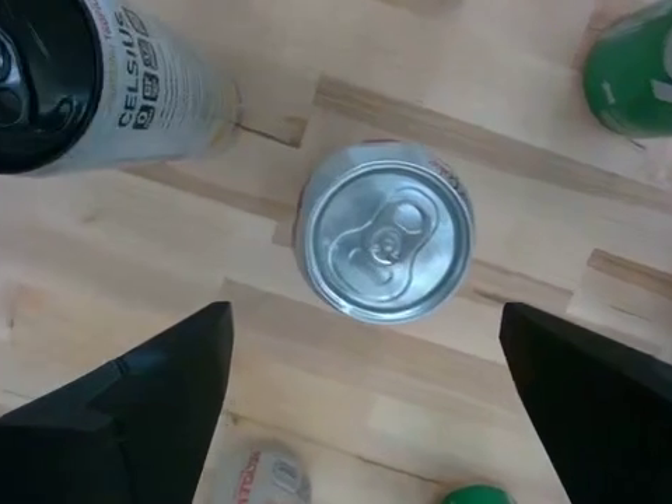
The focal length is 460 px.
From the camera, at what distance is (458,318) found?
0.282 metres

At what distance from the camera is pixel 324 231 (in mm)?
145

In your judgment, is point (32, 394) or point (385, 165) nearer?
point (385, 165)

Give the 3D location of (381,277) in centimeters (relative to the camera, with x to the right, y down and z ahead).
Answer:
(1.5, 0.8, 14.8)

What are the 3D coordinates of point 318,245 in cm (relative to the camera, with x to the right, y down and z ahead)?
(-0.6, -0.2, 14.6)

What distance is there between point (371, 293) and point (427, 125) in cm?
14.3

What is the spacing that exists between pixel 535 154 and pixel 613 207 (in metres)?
0.058

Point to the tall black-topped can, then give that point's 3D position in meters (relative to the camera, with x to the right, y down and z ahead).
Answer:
(32,70), at (-0.072, -0.043, 0.107)

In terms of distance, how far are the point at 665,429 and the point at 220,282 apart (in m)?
0.248

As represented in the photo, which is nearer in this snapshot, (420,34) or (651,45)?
(651,45)

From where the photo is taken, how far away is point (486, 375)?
29.0cm

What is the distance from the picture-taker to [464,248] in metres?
0.148

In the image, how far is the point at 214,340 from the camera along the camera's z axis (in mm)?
90

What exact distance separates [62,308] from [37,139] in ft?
0.698

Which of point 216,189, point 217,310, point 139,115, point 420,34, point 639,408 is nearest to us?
point 639,408

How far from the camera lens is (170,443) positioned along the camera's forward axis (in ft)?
0.240

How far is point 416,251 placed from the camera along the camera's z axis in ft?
0.479

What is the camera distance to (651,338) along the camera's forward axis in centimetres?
28.2
